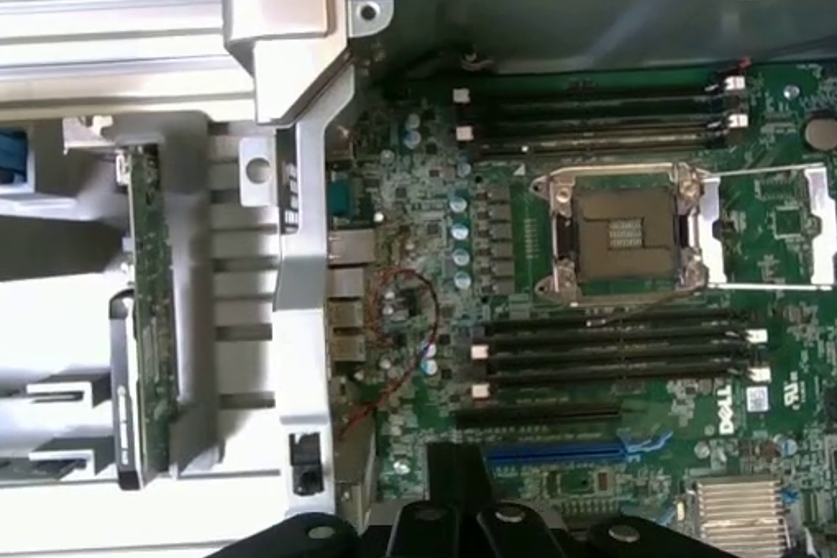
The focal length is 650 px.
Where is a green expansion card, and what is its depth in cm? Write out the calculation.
Position in the image: (143, 342)
Edge pixels: (137, 146), (148, 479)
Apparent size = √((148 - 137)² + (479 - 146)²) = 333 px
Real size ≈ 15.7 cm
Distance = focal length × real size / apparent size = 650 × 15.7 / 333 = 30.6 cm
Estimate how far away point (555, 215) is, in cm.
35.7
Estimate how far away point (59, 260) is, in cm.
32.0
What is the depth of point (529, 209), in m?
0.361
